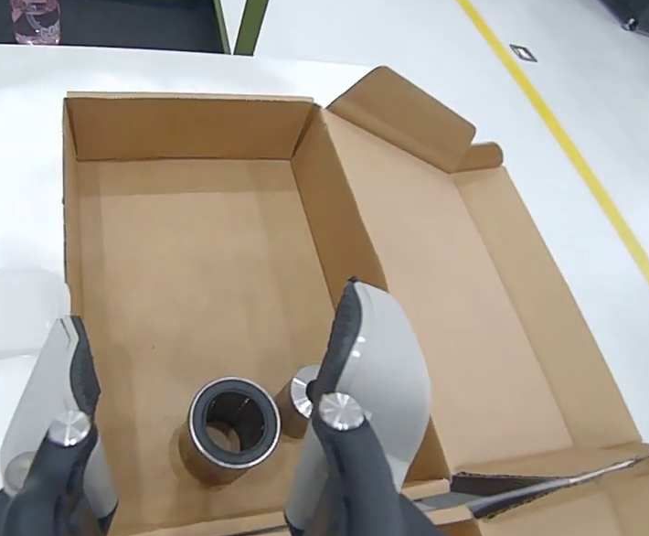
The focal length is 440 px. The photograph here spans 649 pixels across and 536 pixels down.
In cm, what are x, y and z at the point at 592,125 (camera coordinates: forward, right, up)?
(216.2, 113.5, 60.4)

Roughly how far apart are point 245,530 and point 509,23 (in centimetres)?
277.8

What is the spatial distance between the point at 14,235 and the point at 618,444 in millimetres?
537

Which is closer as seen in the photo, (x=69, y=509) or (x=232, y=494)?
(x=69, y=509)

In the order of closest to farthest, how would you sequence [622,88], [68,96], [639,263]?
[68,96], [639,263], [622,88]

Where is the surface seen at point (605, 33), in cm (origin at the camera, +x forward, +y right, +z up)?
(284.6, 156.8, 131.5)

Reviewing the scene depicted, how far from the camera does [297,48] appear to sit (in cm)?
171.8

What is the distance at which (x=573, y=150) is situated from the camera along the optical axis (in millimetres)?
1979

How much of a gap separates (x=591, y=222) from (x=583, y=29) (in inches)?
62.53

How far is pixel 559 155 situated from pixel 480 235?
1650 millimetres

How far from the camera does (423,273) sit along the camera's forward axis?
1.184 ft

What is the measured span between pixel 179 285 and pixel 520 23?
2.715m

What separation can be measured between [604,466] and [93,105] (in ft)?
1.426

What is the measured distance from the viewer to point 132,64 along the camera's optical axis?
17.46 inches

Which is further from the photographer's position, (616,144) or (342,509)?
(616,144)

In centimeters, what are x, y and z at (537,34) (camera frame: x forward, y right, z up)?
(248.9, 104.5, 115.8)

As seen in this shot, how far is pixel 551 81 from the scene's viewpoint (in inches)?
88.49

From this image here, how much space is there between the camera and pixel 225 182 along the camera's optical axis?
39.9cm

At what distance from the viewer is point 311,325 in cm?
35.4

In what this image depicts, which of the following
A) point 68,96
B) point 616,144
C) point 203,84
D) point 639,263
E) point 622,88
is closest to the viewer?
point 68,96

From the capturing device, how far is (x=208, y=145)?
0.394m

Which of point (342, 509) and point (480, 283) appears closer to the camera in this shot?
point (342, 509)

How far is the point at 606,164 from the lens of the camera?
201.7 cm
